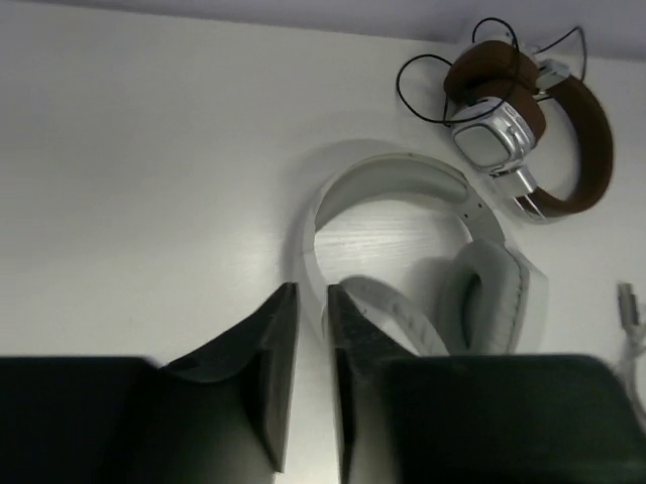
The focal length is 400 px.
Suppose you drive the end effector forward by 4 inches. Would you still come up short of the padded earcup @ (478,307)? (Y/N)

N

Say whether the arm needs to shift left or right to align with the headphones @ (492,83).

right

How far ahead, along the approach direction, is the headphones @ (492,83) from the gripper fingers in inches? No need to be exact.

about 9 inches

